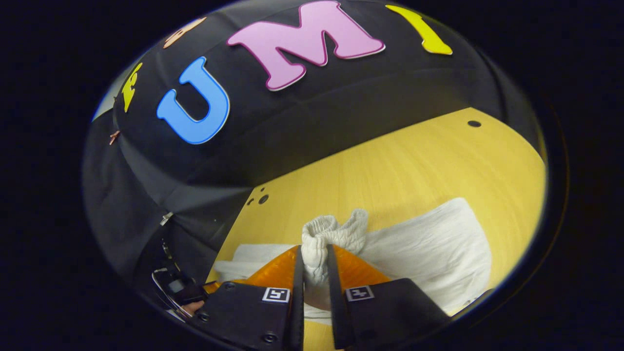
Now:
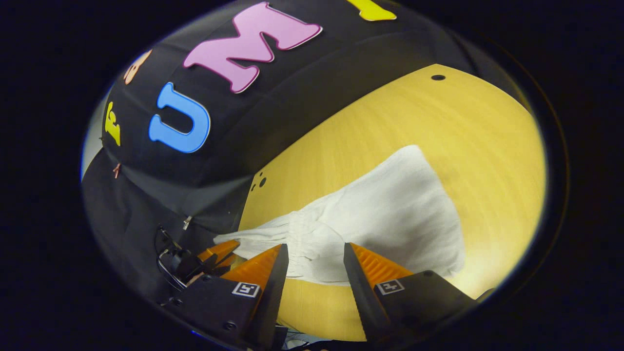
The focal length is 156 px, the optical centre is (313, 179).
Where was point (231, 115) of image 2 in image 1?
[254, 114]
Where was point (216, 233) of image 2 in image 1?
[195, 240]
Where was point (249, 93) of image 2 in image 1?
[284, 94]
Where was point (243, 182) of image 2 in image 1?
[239, 193]
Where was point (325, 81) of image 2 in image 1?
[367, 104]
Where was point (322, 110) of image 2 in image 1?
[353, 136]
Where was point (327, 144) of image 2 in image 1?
[356, 173]
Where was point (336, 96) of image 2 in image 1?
[372, 124]
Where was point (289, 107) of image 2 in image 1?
[321, 122]
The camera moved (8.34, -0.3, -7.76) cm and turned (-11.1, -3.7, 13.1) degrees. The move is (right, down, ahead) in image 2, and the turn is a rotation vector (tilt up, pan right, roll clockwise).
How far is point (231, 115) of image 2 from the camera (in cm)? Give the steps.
Same point in image 1: (254, 114)
Lens distortion: too large to triangulate
Estimated depth: about 47.4 cm
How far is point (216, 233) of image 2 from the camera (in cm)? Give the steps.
Same point in image 1: (195, 240)
Lens distortion: too large to triangulate
Estimated depth: about 85.5 cm
